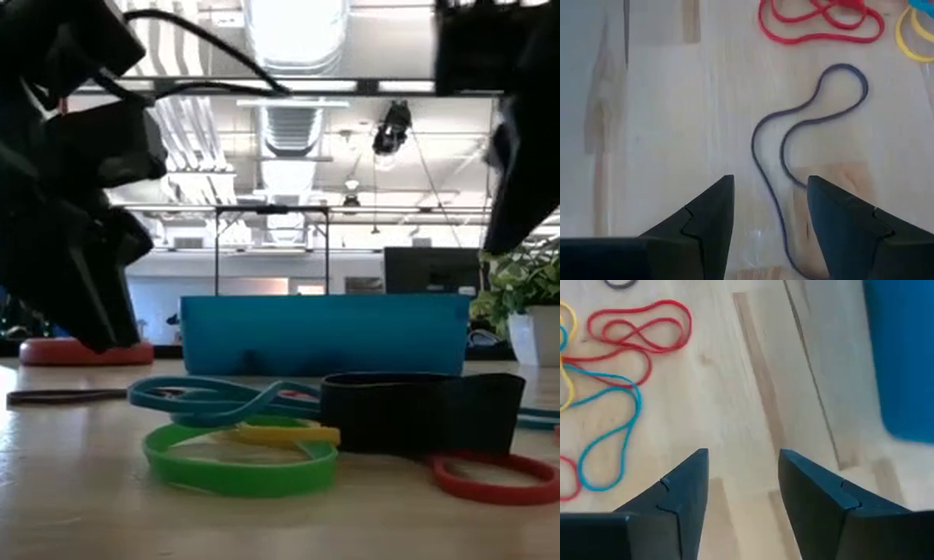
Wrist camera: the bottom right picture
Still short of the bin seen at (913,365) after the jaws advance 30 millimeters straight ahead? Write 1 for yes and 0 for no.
1
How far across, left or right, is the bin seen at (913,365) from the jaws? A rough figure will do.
Right: 109 millimeters
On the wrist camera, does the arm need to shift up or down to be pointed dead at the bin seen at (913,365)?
Up
